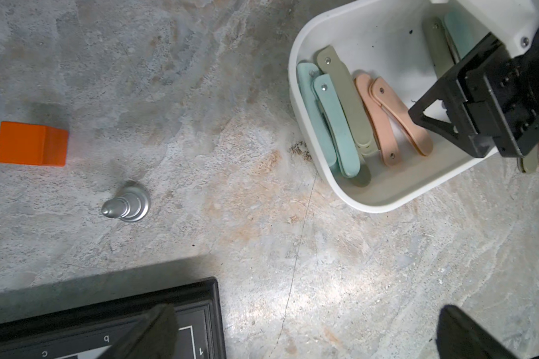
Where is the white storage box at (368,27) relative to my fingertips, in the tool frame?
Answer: 6.6 centimeters right, 8.2 centimeters up, 23.9 centimeters forward
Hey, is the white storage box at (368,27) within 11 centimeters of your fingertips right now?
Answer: no
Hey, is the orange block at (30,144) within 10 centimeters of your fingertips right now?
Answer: no
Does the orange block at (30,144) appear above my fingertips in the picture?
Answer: yes
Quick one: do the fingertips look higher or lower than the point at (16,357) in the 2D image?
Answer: higher
